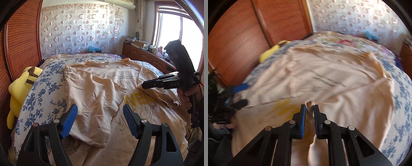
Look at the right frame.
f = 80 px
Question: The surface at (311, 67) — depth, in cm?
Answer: Approximately 19.0cm.

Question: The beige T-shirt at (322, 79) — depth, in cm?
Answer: Approximately 16.1cm.

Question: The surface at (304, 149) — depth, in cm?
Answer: Approximately 9.2cm.

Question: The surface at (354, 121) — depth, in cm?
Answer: Approximately 9.4cm.

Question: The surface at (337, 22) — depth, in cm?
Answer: Approximately 136.1cm.

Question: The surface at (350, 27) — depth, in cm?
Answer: Approximately 126.1cm.

